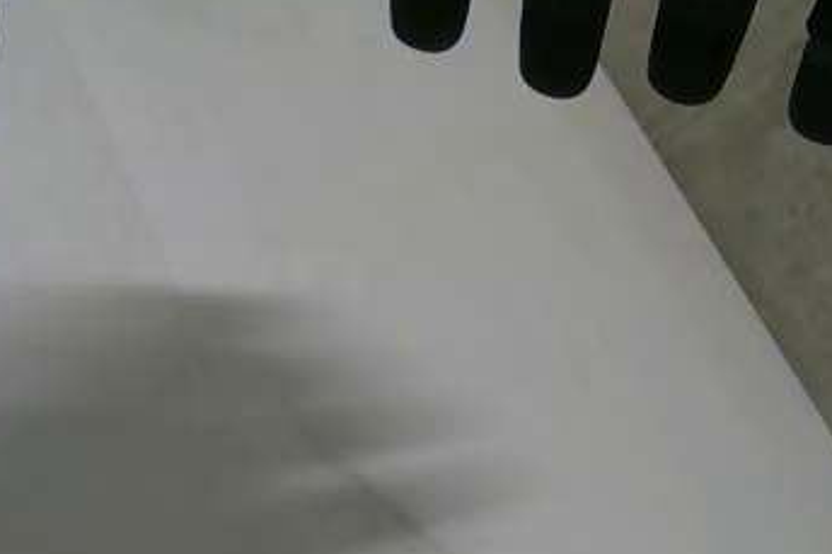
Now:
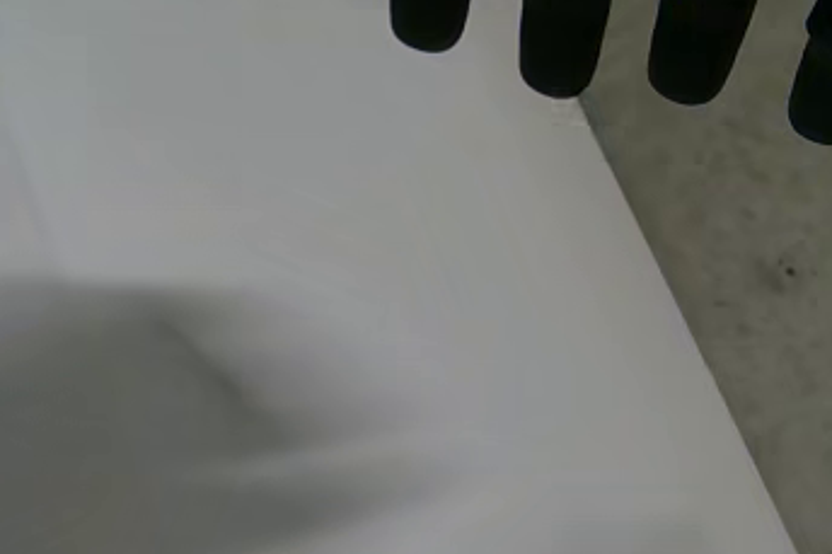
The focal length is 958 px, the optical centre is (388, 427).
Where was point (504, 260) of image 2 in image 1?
[625, 341]
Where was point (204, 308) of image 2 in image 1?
[368, 439]
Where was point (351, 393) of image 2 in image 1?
[511, 506]
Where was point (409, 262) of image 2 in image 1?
[542, 359]
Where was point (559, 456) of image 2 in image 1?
[708, 542]
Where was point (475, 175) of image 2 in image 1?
[586, 257]
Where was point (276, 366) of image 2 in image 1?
[441, 490]
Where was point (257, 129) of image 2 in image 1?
[389, 244]
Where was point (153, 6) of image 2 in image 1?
[282, 134]
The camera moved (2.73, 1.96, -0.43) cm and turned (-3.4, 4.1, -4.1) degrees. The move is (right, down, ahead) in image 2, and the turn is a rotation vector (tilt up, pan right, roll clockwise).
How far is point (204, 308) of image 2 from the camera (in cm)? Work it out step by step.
Same point in image 1: (368, 439)
Lens distortion: small
With the camera's turn undone = (368, 439) rotated by (3.4, -4.1, 4.1) degrees = (300, 378)
Shift in x = 300 - 204 = 96 px
Pixels from centre = 300 - 388 = -88 px
Depth = (focal length × move right - pixels from centre × move ahead) / shift = (958 × 2.73 - (-88) × (-0.43)) / 96 = (2615.34 - 37.84) / 96 = 2577.5 / 96 = 26.8 cm
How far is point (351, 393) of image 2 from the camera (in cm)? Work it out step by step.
Same point in image 1: (511, 506)
Lens distortion: small
With the camera's turn undone = (511, 506) rotated by (3.4, -4.1, 4.1) degrees = (438, 455)
Shift in x = 438 - 351 = 87 px
Pixels from centre = 438 - 388 = 50 px
Depth = (focal length × move right - pixels from centre × move ahead) / shift = (958 × 2.73 - 50 × (-0.43)) / 87 = (2615.34 - (-21.5)) / 87 = 2636.84 / 87 = 30.3 cm
